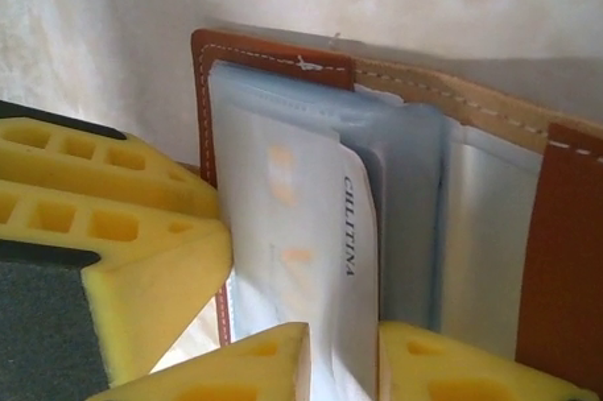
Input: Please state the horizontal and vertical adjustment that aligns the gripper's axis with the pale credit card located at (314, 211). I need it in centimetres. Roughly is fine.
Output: Left by 1 cm, up by 2 cm.
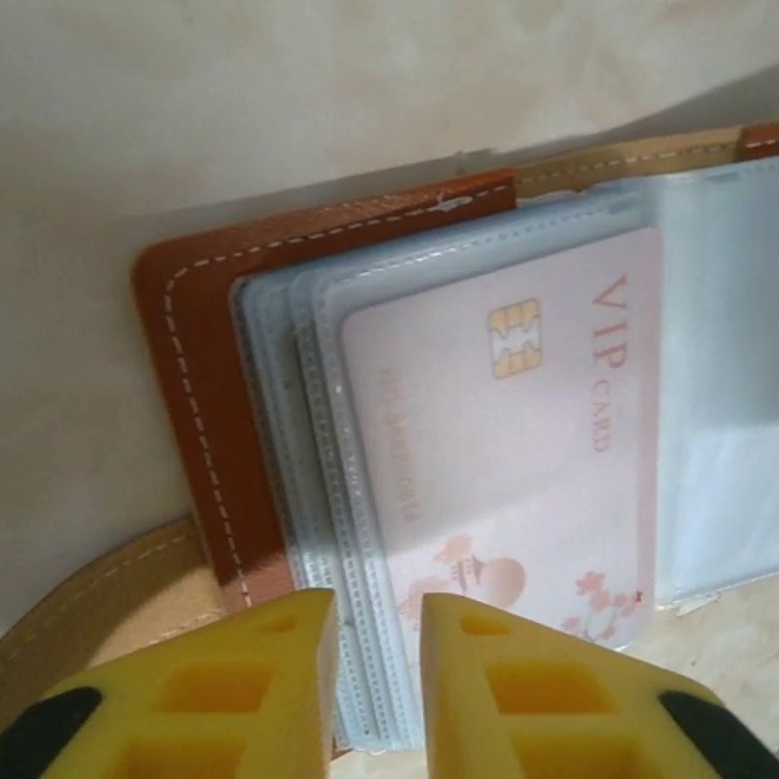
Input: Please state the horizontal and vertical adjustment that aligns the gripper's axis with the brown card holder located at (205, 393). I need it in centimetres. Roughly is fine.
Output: Left by 2 cm, up by 3 cm.
